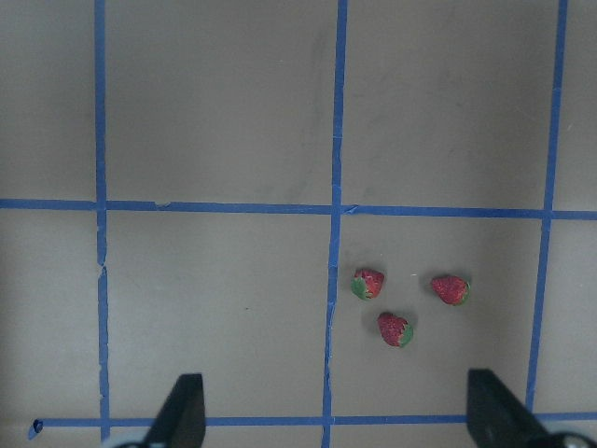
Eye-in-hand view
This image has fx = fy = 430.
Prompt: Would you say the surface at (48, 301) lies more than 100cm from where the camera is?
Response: no

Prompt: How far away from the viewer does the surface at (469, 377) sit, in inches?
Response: The depth is 5.7in.

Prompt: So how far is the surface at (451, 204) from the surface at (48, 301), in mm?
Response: 441mm

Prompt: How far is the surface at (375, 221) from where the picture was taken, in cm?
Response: Depth: 46.7cm.

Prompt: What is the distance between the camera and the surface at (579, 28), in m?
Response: Close to 0.450m.

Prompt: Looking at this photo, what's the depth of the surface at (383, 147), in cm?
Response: That's 45.6cm.

